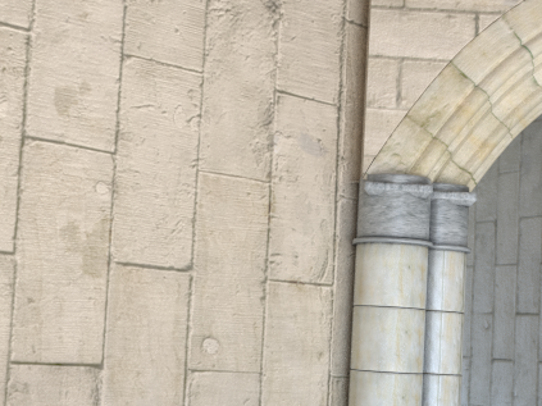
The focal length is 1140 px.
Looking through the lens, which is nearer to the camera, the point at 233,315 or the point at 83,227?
the point at 83,227

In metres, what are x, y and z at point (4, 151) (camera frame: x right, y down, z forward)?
(-0.79, -0.15, 3.36)

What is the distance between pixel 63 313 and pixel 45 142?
52 centimetres

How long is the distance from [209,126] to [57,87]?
60 centimetres

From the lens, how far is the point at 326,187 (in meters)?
4.22

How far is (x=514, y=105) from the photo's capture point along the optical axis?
4340mm

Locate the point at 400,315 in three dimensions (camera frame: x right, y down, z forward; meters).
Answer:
(0.46, 0.40, 4.04)

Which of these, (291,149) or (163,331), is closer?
(163,331)

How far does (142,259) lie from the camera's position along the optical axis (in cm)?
367

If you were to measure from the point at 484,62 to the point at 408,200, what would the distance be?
60cm

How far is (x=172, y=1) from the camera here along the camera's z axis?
380 cm

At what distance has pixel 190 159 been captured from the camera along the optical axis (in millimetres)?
3814

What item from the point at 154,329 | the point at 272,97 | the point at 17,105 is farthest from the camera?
the point at 272,97

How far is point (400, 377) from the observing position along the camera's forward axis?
13.2 ft

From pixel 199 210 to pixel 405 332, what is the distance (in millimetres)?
868

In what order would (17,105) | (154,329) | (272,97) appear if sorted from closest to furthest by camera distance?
1. (17,105)
2. (154,329)
3. (272,97)

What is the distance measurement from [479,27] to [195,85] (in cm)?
112

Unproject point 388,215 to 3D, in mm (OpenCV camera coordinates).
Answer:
(422, 47, 4076)

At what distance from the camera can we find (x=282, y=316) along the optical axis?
405 centimetres

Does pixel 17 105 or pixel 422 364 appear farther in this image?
pixel 422 364

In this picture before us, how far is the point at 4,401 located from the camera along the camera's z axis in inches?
131

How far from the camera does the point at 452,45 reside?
421cm

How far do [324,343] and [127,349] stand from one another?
34.1 inches
